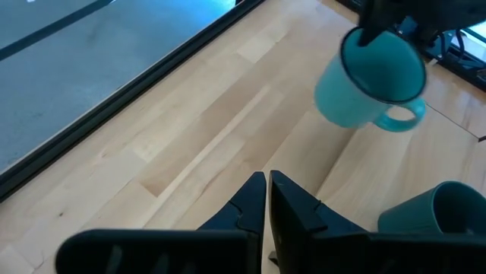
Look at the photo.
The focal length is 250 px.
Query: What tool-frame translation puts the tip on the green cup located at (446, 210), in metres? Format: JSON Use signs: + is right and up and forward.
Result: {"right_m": 0.235, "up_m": -0.127, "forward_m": 0.154}
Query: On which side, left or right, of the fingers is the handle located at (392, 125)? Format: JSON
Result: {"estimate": "right"}
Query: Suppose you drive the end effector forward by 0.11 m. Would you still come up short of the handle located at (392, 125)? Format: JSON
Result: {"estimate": true}
